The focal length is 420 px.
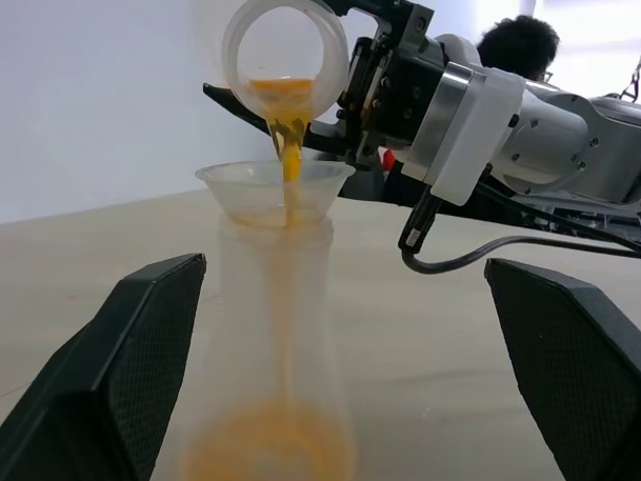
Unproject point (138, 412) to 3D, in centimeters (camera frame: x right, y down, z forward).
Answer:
(-2.8, 2.7, 6.4)

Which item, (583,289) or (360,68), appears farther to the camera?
(360,68)

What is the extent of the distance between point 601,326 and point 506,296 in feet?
0.09

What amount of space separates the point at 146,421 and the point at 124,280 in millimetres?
25

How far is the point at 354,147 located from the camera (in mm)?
210

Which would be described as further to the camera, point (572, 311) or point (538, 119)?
point (538, 119)

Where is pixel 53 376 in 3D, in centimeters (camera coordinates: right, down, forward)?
(-3.7, 1.9, 5.7)

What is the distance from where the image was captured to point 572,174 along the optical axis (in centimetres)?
20.7

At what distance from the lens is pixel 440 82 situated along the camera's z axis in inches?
6.55

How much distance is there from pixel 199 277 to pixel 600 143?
204mm

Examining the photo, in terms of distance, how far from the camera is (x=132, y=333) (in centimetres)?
6.2

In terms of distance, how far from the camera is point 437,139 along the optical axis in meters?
0.17

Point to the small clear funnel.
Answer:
(275, 180)

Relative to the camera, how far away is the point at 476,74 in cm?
16.5

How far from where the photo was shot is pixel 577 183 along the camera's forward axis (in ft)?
0.69

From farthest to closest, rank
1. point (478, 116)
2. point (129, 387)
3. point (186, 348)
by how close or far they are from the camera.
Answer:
point (478, 116)
point (186, 348)
point (129, 387)

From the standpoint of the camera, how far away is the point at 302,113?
181mm

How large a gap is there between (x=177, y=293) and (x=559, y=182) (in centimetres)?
19.9
